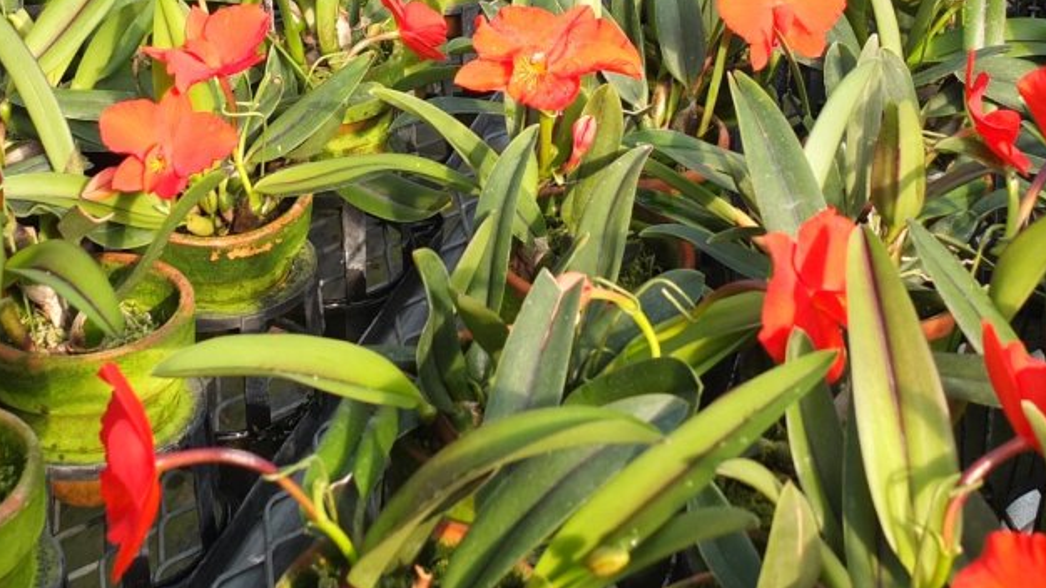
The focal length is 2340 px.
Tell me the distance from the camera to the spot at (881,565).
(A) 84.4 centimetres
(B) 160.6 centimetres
(A)
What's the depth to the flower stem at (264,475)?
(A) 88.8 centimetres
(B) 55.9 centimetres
(A)
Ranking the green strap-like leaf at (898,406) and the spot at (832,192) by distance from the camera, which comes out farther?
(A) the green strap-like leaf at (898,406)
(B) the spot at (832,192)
(B)
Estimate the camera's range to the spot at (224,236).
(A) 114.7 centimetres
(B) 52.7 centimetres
(A)
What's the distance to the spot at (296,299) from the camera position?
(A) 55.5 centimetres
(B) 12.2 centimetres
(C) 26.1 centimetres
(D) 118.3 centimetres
(D)
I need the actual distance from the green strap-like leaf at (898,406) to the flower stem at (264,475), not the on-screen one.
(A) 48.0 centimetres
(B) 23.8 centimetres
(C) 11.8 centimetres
(B)
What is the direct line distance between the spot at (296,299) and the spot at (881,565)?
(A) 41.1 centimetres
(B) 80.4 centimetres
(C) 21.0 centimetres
(A)
